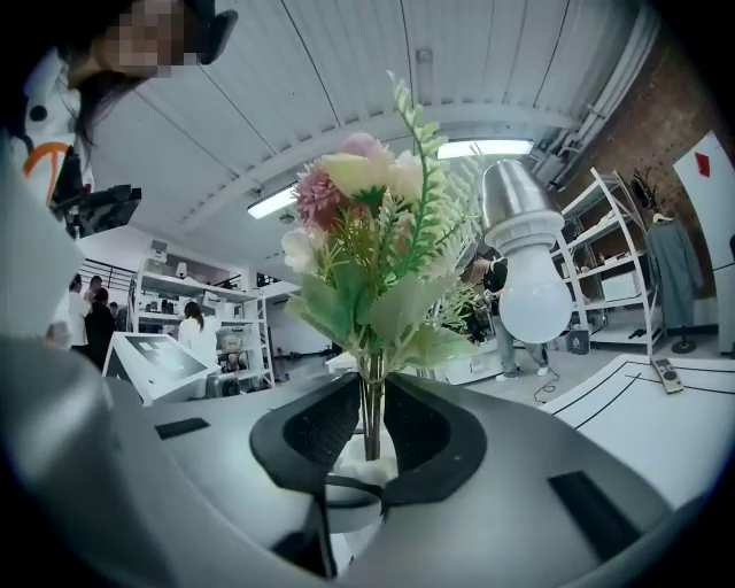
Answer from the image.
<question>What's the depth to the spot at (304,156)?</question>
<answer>1.36 meters</answer>
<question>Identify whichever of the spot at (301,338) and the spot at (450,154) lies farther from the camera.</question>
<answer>The spot at (301,338)</answer>
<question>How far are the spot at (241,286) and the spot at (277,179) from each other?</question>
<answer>2.24 meters</answer>
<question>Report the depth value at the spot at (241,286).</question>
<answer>2.92 meters</answer>
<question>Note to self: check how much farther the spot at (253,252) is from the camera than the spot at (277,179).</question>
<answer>1.40 meters</answer>
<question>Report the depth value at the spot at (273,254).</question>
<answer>3.40 meters</answer>
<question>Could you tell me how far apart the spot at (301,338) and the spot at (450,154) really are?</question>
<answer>5.96 meters</answer>
